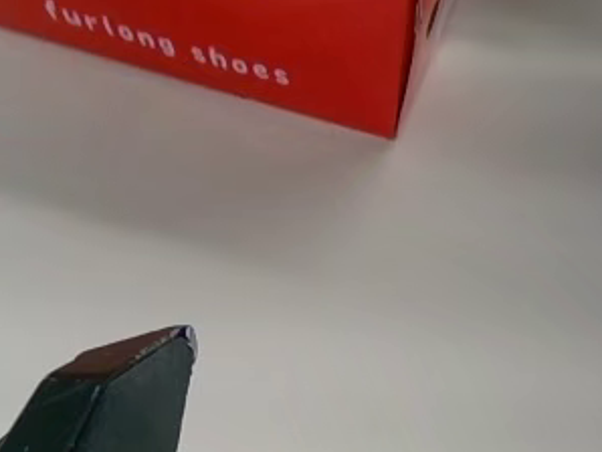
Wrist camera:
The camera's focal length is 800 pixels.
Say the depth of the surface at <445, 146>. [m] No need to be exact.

Looks like 0.32 meters.

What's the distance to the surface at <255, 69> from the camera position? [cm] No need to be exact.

I'd estimate 32 centimeters.

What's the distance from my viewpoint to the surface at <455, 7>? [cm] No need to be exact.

It's about 37 centimeters away.

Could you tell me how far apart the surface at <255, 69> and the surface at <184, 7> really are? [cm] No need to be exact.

Roughly 3 centimeters in a straight line.

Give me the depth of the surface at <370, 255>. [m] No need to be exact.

Its depth is about 0.29 meters.

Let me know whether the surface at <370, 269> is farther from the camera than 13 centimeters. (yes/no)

yes

